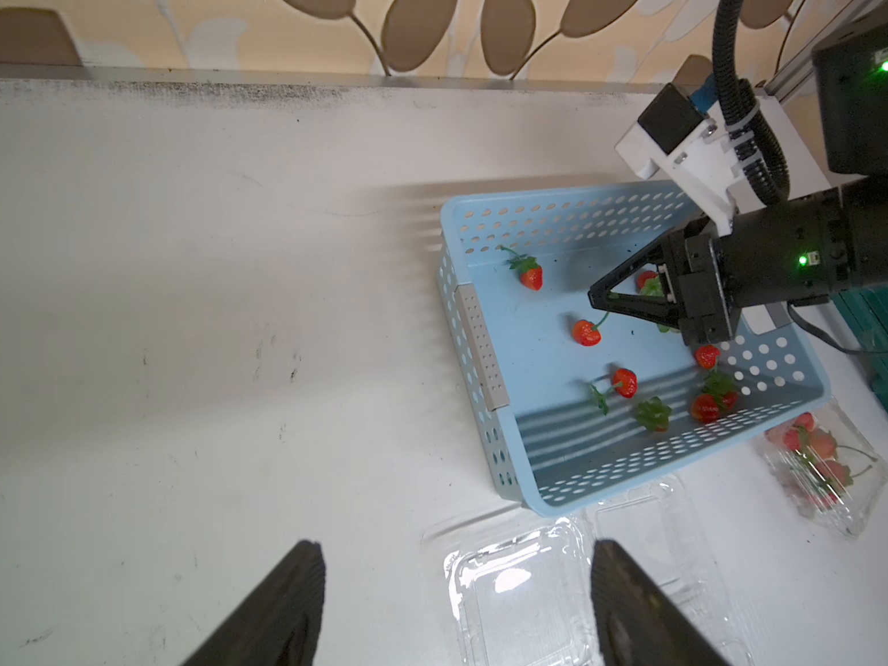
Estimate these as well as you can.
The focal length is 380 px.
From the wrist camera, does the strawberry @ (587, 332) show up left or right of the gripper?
The answer is right.
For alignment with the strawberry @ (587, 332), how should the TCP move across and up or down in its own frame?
Move the gripper 11.8 cm right and 6.5 cm down.
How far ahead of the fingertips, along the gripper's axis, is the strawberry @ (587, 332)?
25.6 cm in the pointing direction.
